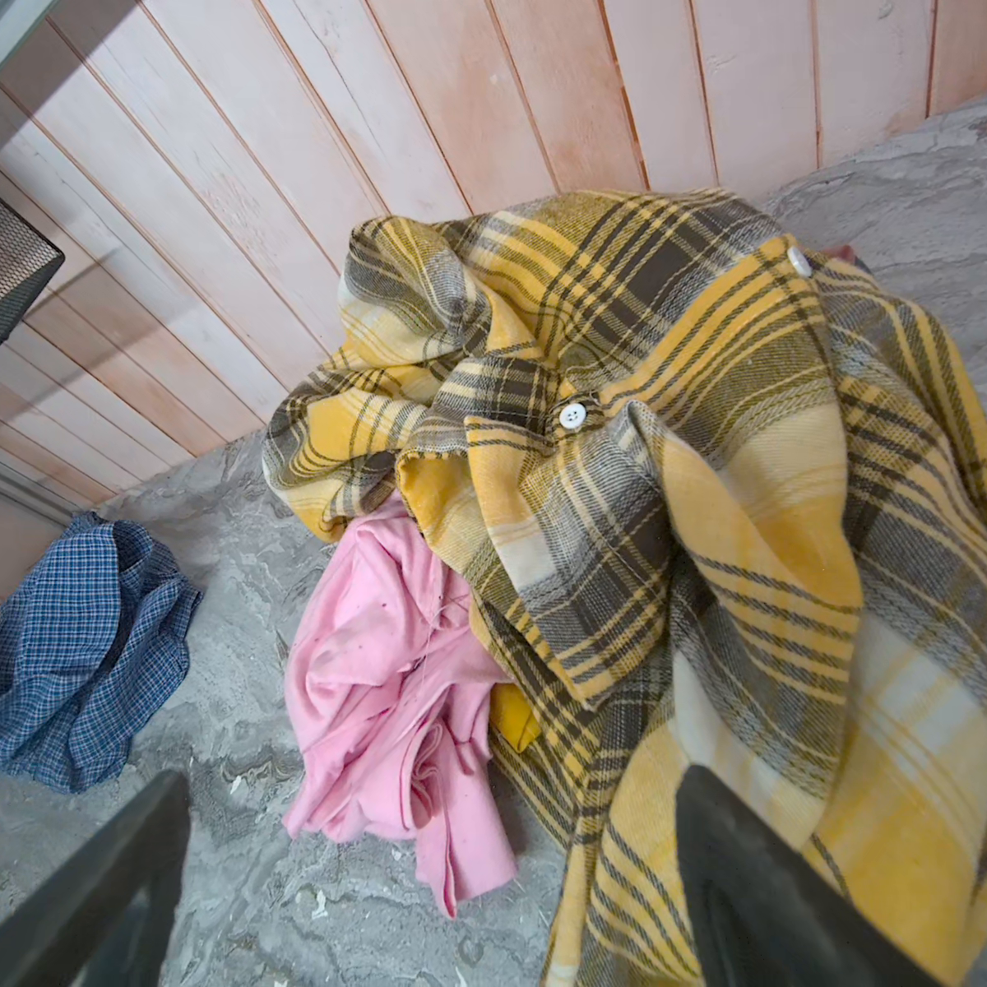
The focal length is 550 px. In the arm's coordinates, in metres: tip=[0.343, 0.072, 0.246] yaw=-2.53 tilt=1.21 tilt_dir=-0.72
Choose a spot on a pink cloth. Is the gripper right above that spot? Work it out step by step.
Pink cloth: at (394, 673)
Spot straight below the gripper: (642, 874)
Gap right in the picture ≈ -0.116 m
Gap up in the picture ≈ 0.094 m
Picture right, in the arm's axes = (cos(yaw), sin(yaw)) = (cos(-2.53), sin(-2.53)) = (-0.819, -0.574)
Picture up, in the arm's axes = (-sin(yaw), cos(yaw)) = (0.574, -0.819)
Move = gap right × picture right + gap up × picture up = -0.116 × (-0.819, -0.574) + 0.094 × (0.574, -0.819) = (0.149, -0.010) m
New position = tip + move = (0.343, 0.072) + (0.149, -0.010) = (0.492, 0.062) m
Length of the move = √(0.149² + (-0.010)²) = 0.149 m
Lined up (within 0.02 m)? 0.149 ≥ 0.02, so no
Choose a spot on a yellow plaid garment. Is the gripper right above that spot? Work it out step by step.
Yellow plaid garment: at (750, 567)
Spot straight below the gripper: (642, 874)
Gap right in the picture ≈ 0.063 m
Gap up in the picture ≈ 0.068 m
Picture right, in the arm's axes = (cos(yaw), sin(yaw)) = (cos(-2.53), sin(-2.53)) = (-0.819, -0.574)
Picture up, in the arm's axes = (-sin(yaw), cos(yaw)) = (0.574, -0.819)
Move = gap right × picture right + gap up × picture up = 0.063 × (-0.819, -0.574) + 0.068 × (0.574, -0.819) = (-0.013, -0.092) m
New position = tip + move = (0.343, 0.072) + (-0.013, -0.092) = (0.330, -0.020) m
Length of the move = √((-0.013)² + (-0.092)²) = 0.093 m
Lined up (within 0.02 m)? 0.093 ≥ 0.02, so no
